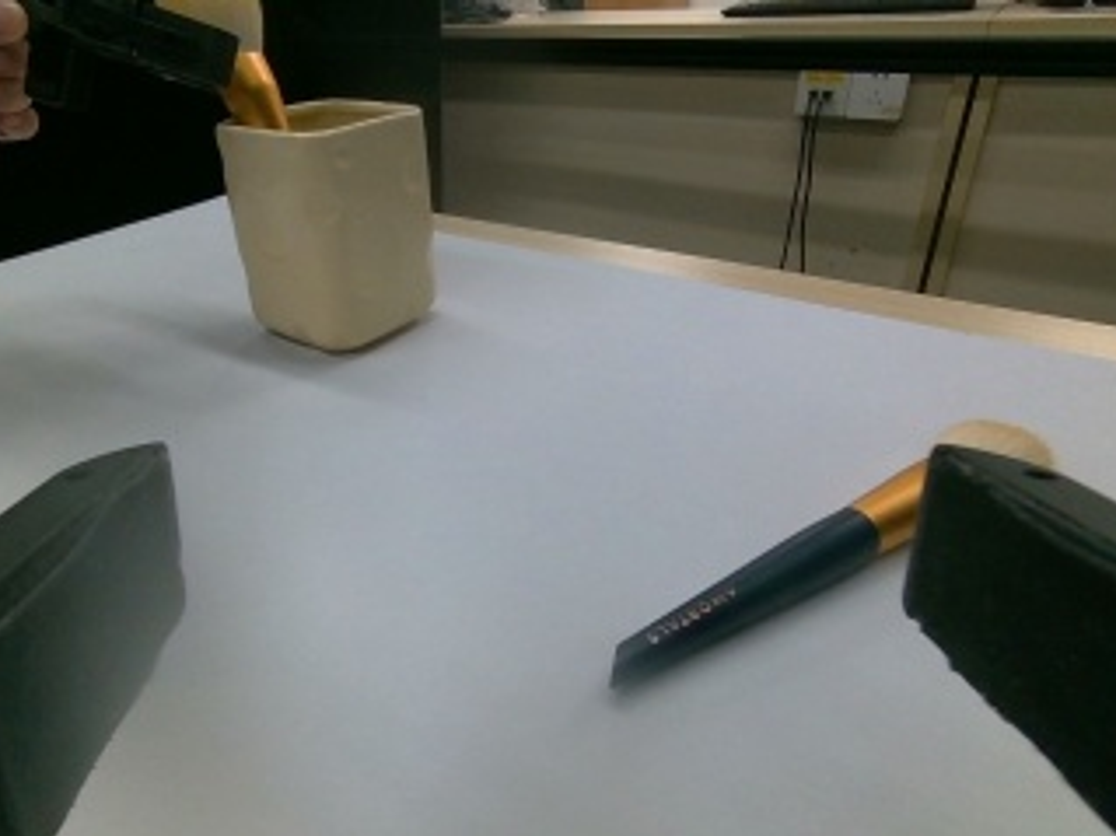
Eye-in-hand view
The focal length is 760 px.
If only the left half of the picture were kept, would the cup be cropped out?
No.
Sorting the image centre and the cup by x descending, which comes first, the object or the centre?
The centre.
